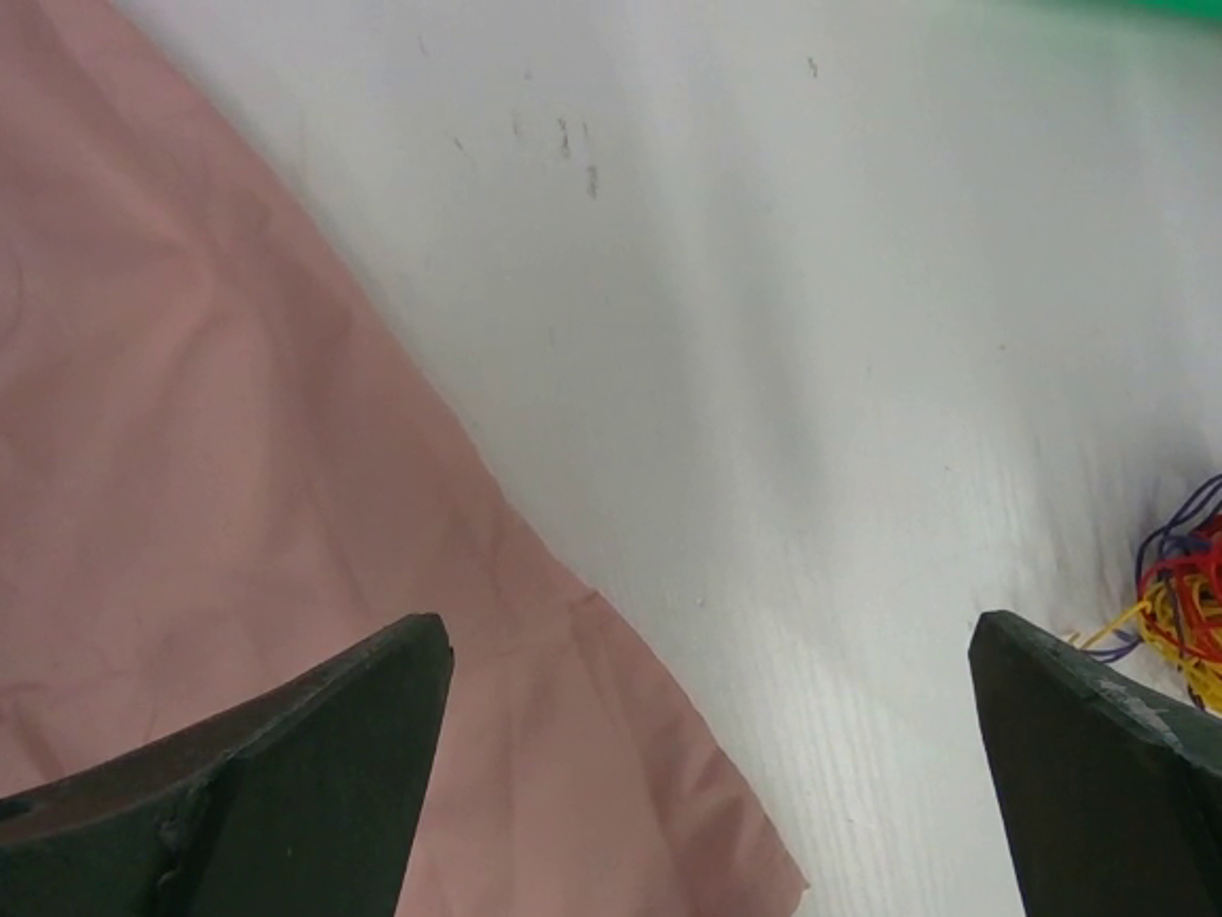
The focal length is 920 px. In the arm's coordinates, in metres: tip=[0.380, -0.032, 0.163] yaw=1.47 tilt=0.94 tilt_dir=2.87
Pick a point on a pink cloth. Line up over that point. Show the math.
Pink cloth: pixel (153, 486)
Going straight down, the gripper lands at: (603, 584)
Offset right in the picture ≈ -0.127 m
Offset up in the picture ≈ 0.029 m
Picture right, in the arm's axes = (cos(yaw), sin(yaw)) = (cos(1.47), sin(1.47)) = (0.101, 0.995)
Picture up, in the arm's axes = (-sin(yaw), cos(yaw)) = (-0.995, 0.101)
Move = offset right × picture right + offset up × picture up = -0.127 × (0.101, 0.995) + 0.029 × (-0.995, 0.101) = (-0.042, -0.123) m
Goal = tip + move = (0.380, -0.032) + (-0.042, -0.123) = (0.338, -0.155) m
Distance to move = √((-0.042)² + (-0.123)²) = 0.130 m
Already lined up (within 0.02 m)? 0.130 ≥ 0.02, so no
